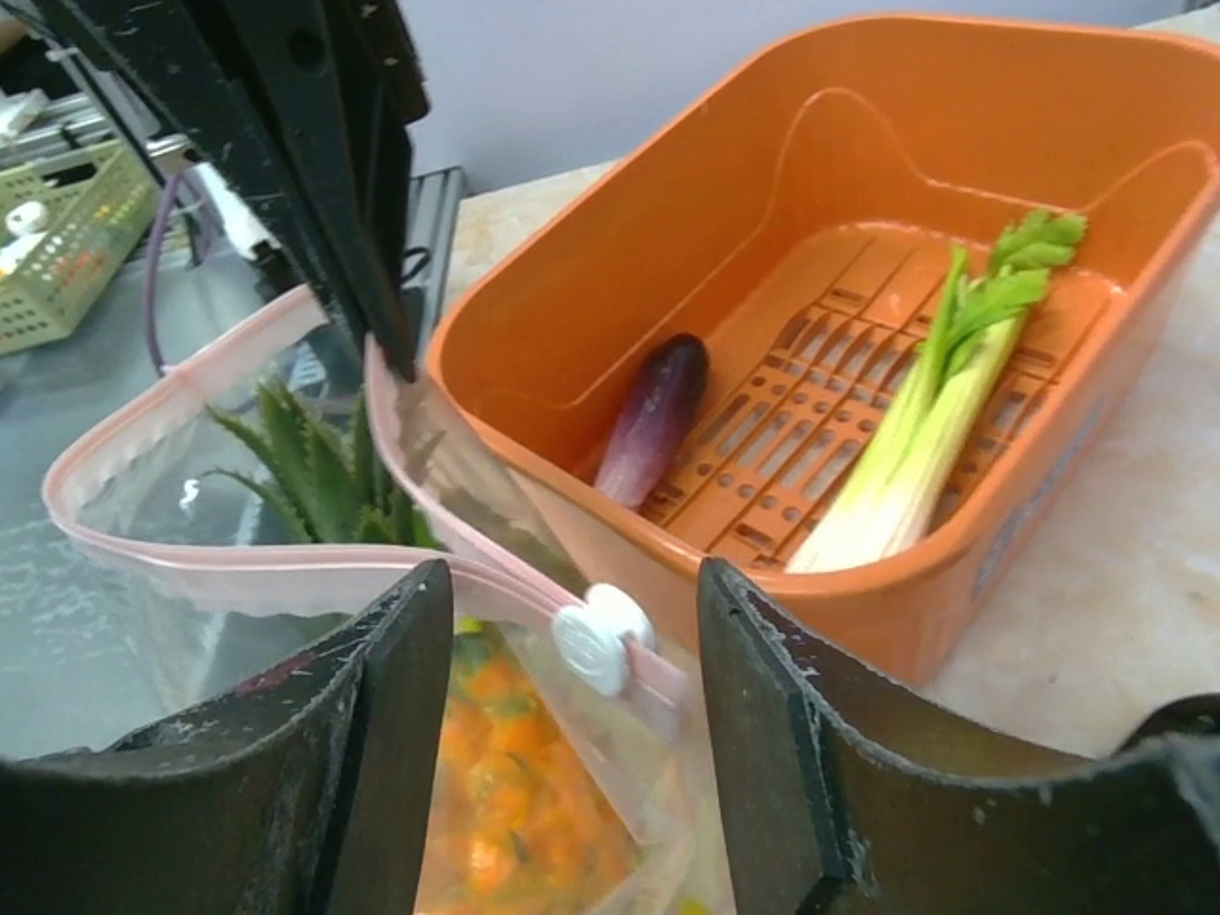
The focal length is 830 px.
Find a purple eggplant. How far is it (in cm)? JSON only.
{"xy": [671, 380], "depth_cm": 50.4}
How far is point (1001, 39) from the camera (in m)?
0.461
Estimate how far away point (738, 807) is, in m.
0.109
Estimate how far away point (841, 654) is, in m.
0.102
